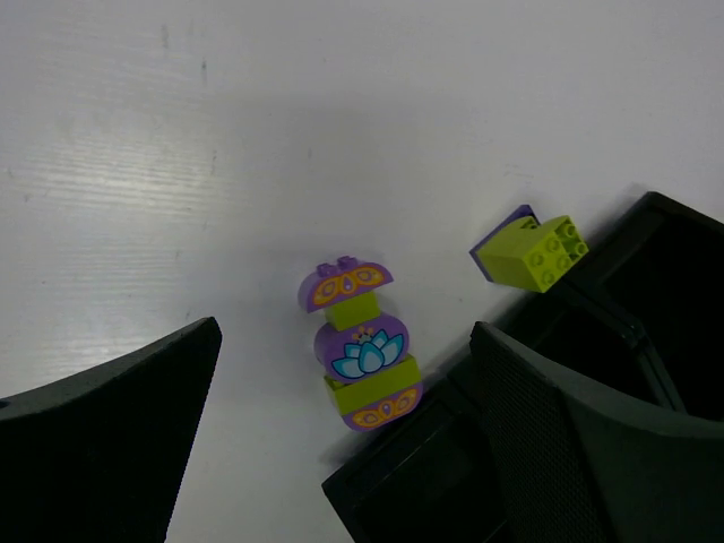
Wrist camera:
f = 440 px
### If the image is revealed gradually from the bottom up, which of the multicoloured block seen at (x=370, y=402) or the yellow-green lego seen at (x=528, y=255) appears last?
The yellow-green lego.

### In a pixel editor, which arrow, left or right, would you hold to drag a marker placed on the yellow-green lego seen at (x=528, y=255) over to the multicoloured block seen at (x=370, y=402)?
Left.

### Which of the multicoloured block seen at (x=370, y=402) or the yellow-green lego seen at (x=528, y=255) leaves more empty space between itself and the bottom of the image?
The yellow-green lego.

### If the yellow-green lego seen at (x=528, y=255) started tipping sideways toward the multicoloured block seen at (x=370, y=402), which side of the yellow-green lego seen at (x=528, y=255), right or left as the camera sees it, would need a brace?
Left.

